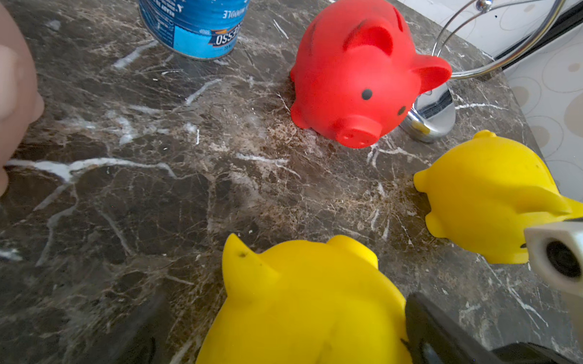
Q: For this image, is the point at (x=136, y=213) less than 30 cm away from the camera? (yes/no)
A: Yes
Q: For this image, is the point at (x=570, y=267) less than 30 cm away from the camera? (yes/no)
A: Yes
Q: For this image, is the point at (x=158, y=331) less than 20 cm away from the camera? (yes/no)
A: Yes
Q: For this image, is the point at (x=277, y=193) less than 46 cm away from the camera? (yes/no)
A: Yes
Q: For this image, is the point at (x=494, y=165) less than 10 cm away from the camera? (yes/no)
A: No
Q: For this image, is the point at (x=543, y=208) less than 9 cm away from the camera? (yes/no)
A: No
